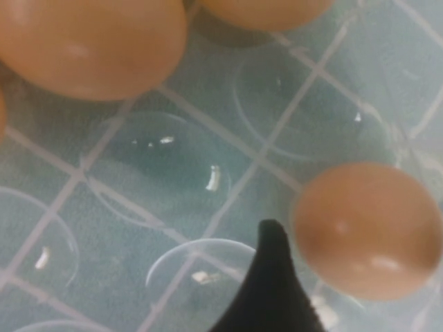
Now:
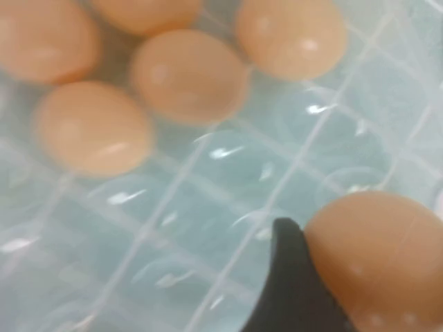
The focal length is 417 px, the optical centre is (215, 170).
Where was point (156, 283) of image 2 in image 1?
out of view
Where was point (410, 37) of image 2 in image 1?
out of view
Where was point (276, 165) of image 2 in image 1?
[229, 165]
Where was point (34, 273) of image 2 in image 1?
out of view
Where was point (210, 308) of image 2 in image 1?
out of view
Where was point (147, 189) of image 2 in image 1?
[20, 203]
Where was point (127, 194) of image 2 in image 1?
out of view
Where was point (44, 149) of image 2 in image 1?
out of view
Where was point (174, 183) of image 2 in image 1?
[66, 194]
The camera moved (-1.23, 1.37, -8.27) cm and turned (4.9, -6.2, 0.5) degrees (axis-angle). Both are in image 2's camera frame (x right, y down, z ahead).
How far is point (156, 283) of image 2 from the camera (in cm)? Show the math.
Match in image 1: out of view, so can't triangulate
Estimated depth: about 22.9 cm
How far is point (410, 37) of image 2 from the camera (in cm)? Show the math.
Match in image 1: out of view, so can't triangulate
Estimated depth: about 24.0 cm
